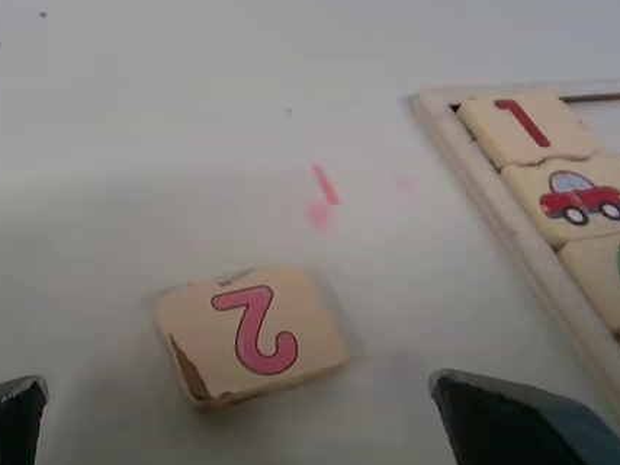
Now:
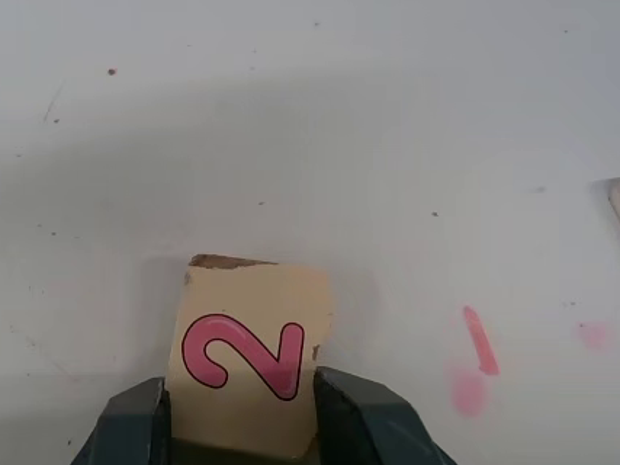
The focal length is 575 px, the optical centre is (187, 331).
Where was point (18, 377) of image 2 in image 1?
out of view
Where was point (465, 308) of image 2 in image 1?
[313, 165]
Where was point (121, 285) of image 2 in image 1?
[54, 148]
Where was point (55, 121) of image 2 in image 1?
out of view
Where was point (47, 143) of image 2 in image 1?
out of view
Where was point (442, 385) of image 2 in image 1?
[299, 210]
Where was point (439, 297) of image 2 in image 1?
[294, 159]
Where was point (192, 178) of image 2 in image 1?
[107, 84]
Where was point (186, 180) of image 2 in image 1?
[102, 85]
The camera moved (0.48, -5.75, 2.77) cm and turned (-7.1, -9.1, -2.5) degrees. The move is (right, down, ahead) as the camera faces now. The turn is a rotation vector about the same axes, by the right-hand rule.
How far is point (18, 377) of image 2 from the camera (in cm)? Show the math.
In image 1: out of view, so can't triangulate
Estimated depth ≈ 11.0 cm
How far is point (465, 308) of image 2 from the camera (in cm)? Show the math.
In image 1: (313, 165)
Lens distortion: small
Corrected for the turn = (313, 165) rotated by (7.1, 9.1, 2.5) degrees = (431, 82)
Disparity in y = 82 - 308 = -226 px
Pixels from centre = 82 - 331 = -249 px
Depth = (focal length * move down - pixels from centre * move ahead) / disparity = (575 * (-5.75) - (-249) * 2.77) / (-226) = (-3306.25 - (-689.73)) / (-226) = -2616.52 / (-226) = 11.6 cm
